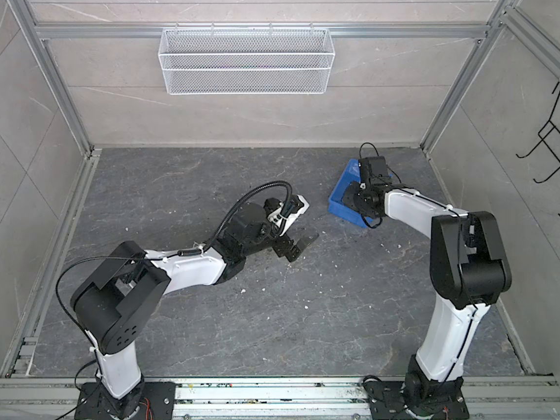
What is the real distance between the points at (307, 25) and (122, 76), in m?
0.552
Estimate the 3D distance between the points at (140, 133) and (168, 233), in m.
0.395
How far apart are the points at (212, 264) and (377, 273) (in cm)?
52.2
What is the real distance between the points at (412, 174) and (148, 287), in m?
0.983
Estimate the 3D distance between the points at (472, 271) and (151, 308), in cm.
47.0
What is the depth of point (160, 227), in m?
1.035
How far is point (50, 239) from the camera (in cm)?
106.0
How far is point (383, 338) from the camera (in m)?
0.838
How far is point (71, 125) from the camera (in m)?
1.168
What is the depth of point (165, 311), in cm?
87.7
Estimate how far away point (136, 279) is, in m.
0.528
